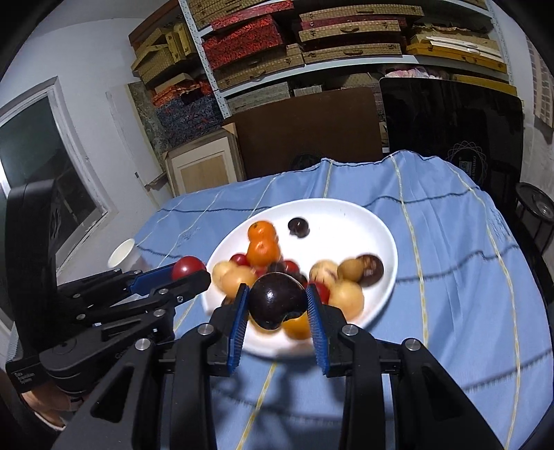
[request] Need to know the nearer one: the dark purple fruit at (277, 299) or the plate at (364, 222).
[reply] The dark purple fruit
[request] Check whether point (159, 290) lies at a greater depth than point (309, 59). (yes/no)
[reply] No
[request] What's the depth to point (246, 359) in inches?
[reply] 8.3 inches
